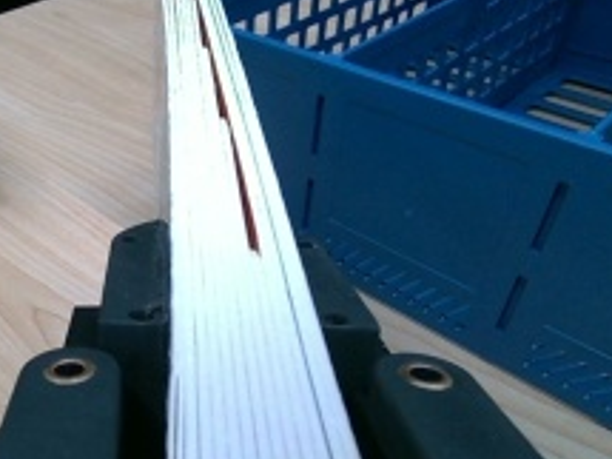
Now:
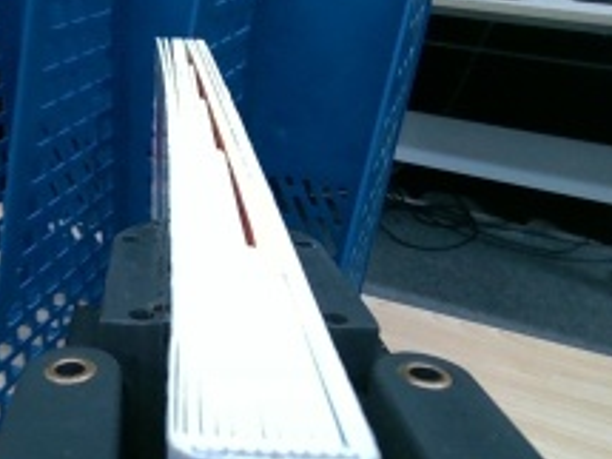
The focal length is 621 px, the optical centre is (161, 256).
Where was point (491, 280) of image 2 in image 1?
out of view
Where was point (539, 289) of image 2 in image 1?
out of view
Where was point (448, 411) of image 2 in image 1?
on the gripper
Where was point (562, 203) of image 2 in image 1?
out of view
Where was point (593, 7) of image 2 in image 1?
out of view
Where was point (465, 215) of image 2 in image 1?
out of view
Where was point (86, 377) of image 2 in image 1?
on the gripper
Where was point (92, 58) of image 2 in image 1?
out of view
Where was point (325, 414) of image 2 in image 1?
on the gripper
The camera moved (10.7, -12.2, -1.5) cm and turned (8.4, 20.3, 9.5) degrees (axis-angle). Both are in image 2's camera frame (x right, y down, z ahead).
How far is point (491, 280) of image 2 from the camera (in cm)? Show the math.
In image 1: out of view, so can't triangulate
Depth ≈ 163.7 cm
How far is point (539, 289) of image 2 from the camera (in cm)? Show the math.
In image 1: out of view, so can't triangulate
Depth ≈ 160.8 cm
